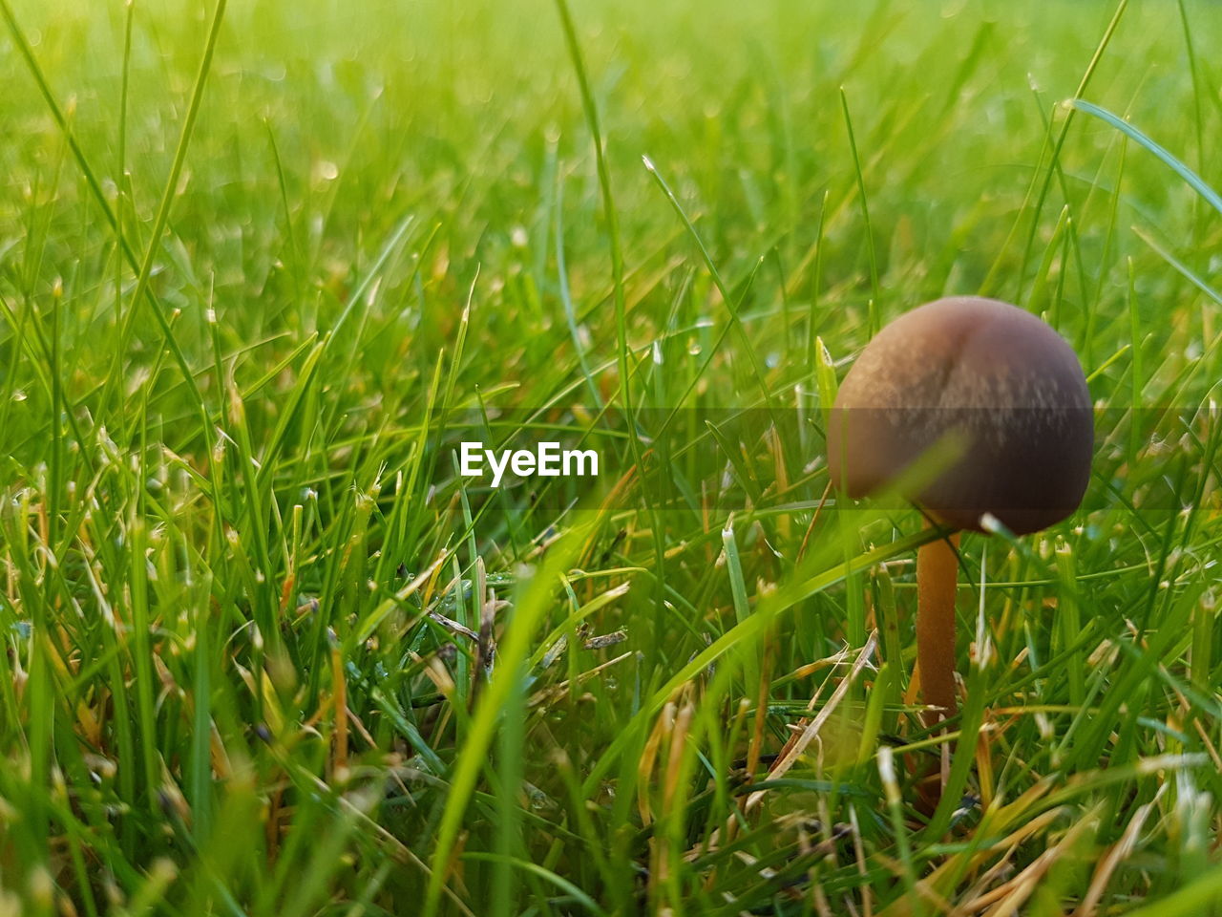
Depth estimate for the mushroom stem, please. 14.2 centimetres
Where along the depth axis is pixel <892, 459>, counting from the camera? 13.4 centimetres
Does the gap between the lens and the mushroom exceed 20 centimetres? no
